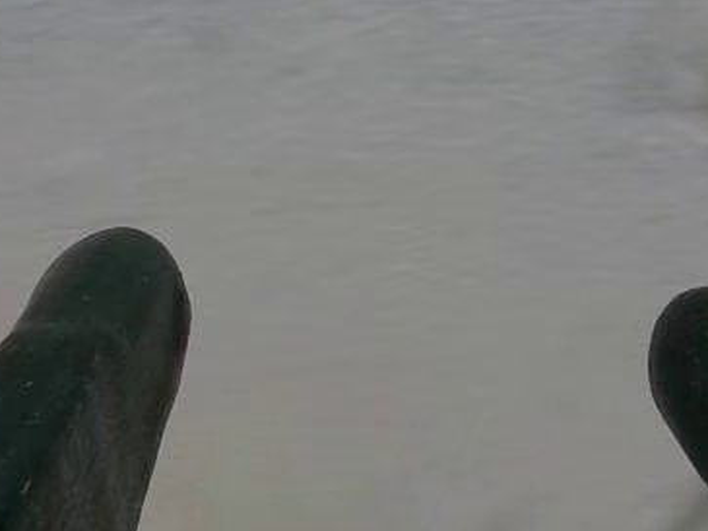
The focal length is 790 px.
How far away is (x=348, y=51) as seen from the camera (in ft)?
0.625

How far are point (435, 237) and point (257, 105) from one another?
64mm

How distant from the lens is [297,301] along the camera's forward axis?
9.05 inches

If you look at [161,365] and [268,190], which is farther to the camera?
[268,190]

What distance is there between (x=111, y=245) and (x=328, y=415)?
0.169m

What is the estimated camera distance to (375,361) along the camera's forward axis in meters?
0.247

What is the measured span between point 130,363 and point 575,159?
0.538 ft

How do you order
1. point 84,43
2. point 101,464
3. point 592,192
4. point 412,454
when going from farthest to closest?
point 412,454, point 592,192, point 84,43, point 101,464

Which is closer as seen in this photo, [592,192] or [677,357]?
[677,357]

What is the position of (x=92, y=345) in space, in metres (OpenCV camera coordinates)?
(-0.024, 0.007, 0.073)

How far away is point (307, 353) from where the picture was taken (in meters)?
0.241

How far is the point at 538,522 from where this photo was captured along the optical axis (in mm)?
303

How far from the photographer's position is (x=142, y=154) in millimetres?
198

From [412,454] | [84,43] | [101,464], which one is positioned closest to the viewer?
[101,464]

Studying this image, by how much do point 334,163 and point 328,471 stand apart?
116 mm

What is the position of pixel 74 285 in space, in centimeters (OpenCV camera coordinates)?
(-3.0, 0.2, 8.5)

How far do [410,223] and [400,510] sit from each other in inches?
4.77

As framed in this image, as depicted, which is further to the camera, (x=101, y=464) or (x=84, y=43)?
(x=84, y=43)

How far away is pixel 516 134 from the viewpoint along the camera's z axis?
0.209 meters

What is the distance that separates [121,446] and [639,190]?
0.603ft

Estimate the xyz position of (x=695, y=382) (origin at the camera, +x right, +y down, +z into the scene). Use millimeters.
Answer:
(41, 14, 95)

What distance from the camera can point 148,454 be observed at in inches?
3.52

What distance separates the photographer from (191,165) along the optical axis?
202mm
